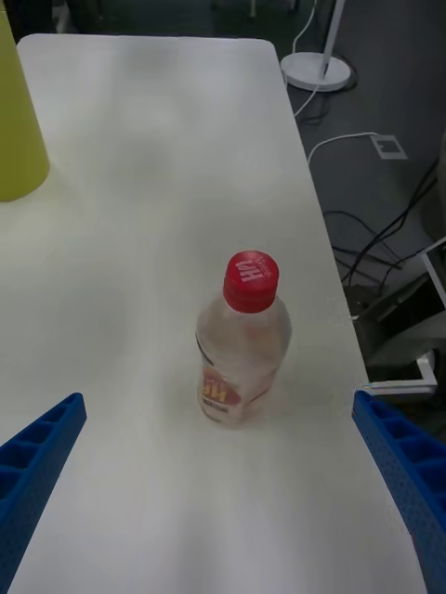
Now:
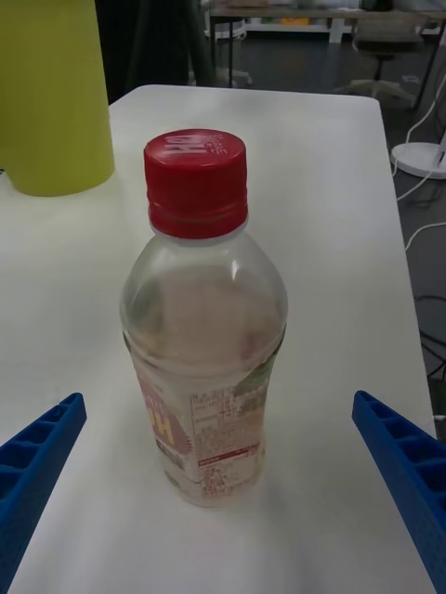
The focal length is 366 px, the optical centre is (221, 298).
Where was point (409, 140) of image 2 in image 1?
[295, 51]
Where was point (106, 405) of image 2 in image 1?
[144, 383]
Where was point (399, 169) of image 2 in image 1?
[289, 84]
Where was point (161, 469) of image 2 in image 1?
[200, 415]
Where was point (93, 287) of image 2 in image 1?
[89, 291]
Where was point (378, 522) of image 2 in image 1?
[335, 408]
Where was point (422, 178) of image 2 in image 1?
[311, 92]
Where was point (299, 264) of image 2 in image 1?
[247, 238]
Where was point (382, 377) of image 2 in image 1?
[322, 318]
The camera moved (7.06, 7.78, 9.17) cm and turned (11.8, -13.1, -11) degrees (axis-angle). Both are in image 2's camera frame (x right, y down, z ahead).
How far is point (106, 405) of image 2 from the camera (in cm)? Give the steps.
In image 1: (144, 383)
Lens distortion: small
Without the rotation = (144, 383) rotated by (-11.8, 13.1, 11) degrees = (203, 455)
Parallax in x = 203 − 106 = 97 px
Pixels from centre = 203 − 221 = -18 px
Depth = (focal length × move right − pixels from centre × move ahead) ÷ parallax = (366 × 7.06 − (-18) × 9.17) ÷ 97 = (2583.96 − (-165.06)) ÷ 97 = 2749.02 ÷ 97 = 28.3 cm
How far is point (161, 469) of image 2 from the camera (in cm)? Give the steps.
In image 1: (200, 415)
Lens distortion: small
Without the rotation = (200, 415) rotated by (-11.8, 13.1, 11) degrees = (254, 508)
Parallax in x = 254 − 161 = 93 px
Pixels from centre = 254 − 221 = 33 px
Depth = (focal length × move right − pixels from centre × move ahead) ÷ parallax = (366 × 7.06 − 33 × 9.17) ÷ 93 = (2583.96 − 302.61) ÷ 93 = 2281.35 ÷ 93 = 24.5 cm
